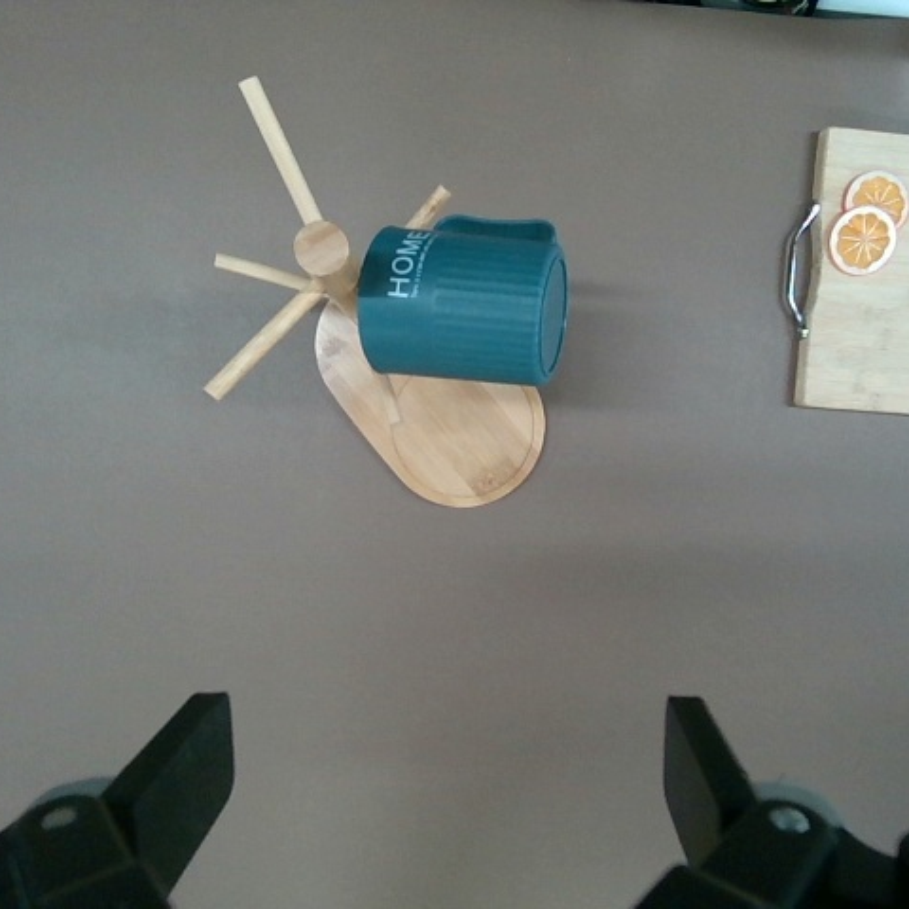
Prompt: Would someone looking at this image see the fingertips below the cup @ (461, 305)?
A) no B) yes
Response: B

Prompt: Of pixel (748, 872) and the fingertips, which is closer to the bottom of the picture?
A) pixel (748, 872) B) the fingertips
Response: A

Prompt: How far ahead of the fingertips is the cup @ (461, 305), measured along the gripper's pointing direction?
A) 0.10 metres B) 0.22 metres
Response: B

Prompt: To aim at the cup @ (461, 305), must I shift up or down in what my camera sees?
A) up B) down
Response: A

